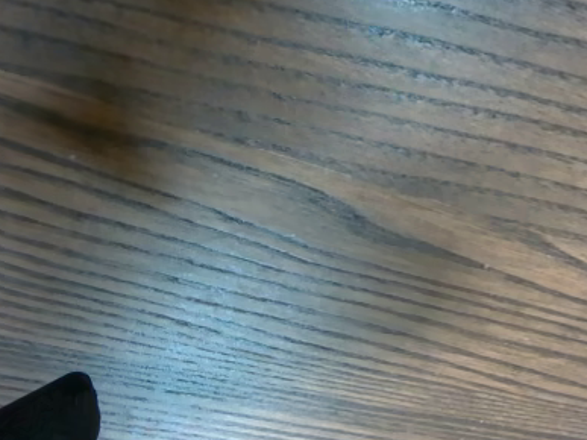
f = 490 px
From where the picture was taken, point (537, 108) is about 122 millimeters away.
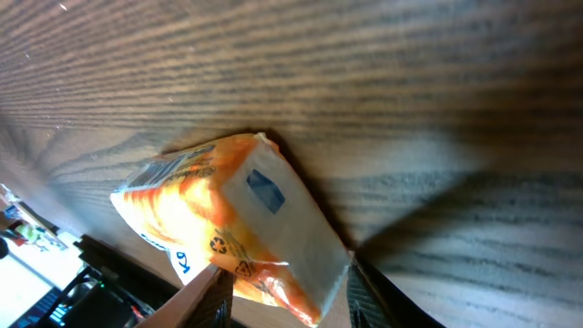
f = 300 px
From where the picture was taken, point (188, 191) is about 75 millimeters away.
